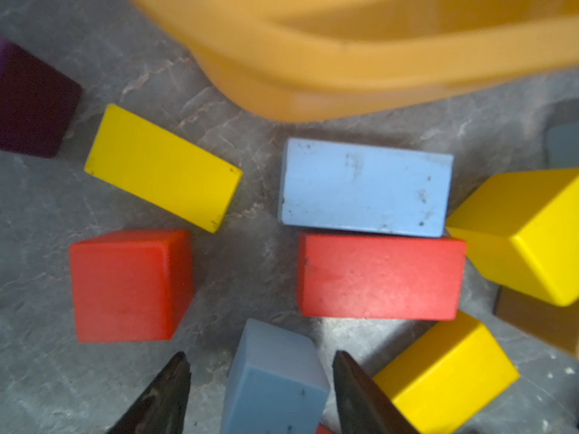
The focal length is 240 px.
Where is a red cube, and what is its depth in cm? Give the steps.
Pixel: (362, 276)
Edge pixels: (379, 318), (382, 236)
Span in pixels = sqrt((382 - 379)**2 + (318 - 236)**2) = 82 px
Actual span ~ 2.9 cm
Distance from the camera = focal length * actual span / span in pixels = 240 * 2.9 / 82 = 8.5 cm
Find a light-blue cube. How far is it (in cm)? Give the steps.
Pixel: (350, 187)
Edge pixels: (281, 180), (448, 197)
Span in pixels = sqrt((448 - 281)**2 + (197 - 180)**2) = 168 px
Actual span ~ 6.1 cm
Distance from the camera = focal length * actual span / span in pixels = 240 * 6.1 / 168 = 8.7 cm
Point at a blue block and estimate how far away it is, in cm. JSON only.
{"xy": [278, 387], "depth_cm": 7.6}
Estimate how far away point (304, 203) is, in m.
0.086
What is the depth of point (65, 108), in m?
0.090
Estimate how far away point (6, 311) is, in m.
0.101
